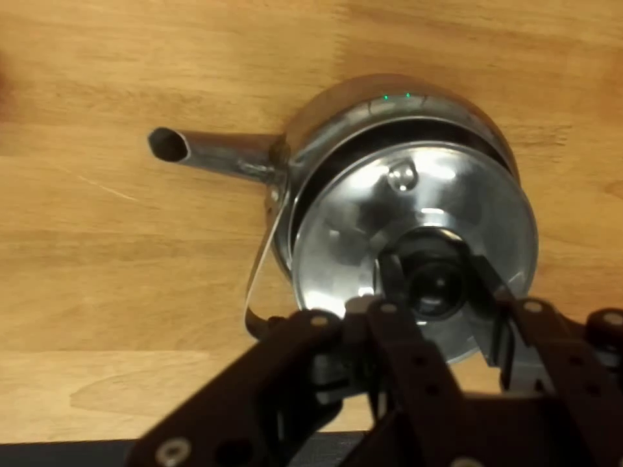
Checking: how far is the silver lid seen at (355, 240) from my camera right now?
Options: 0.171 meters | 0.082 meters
0.171 meters
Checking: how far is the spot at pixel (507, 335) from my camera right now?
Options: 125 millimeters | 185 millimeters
125 millimeters
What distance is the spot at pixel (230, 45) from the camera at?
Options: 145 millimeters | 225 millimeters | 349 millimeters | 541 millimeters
225 millimeters
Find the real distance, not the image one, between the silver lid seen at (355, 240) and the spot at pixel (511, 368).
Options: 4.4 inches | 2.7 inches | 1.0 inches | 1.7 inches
2.7 inches
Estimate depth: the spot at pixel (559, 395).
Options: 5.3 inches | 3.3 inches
3.3 inches
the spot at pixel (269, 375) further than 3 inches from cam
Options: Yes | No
Yes
